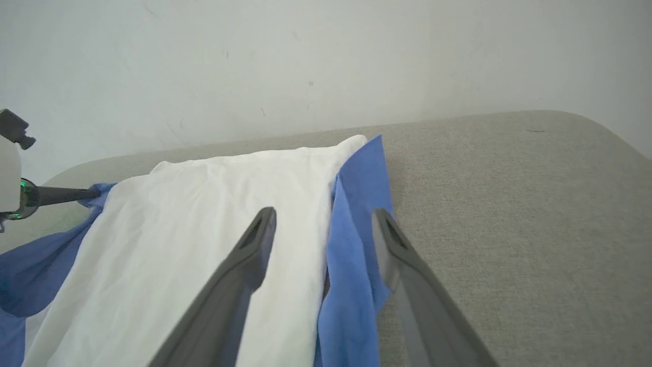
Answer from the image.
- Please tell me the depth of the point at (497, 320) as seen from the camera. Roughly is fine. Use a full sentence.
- The estimated depth of the point at (497, 320) from the camera is 165 mm.
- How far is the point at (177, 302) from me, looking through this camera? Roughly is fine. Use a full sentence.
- Measured from the camera, the point at (177, 302) is 215 mm away.
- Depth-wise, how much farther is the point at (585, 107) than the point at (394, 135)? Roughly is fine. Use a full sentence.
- Depth-wise, the point at (585, 107) exceeds the point at (394, 135) by 89 mm.
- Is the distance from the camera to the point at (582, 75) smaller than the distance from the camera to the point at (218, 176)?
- No
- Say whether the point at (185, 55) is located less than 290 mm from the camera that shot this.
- No
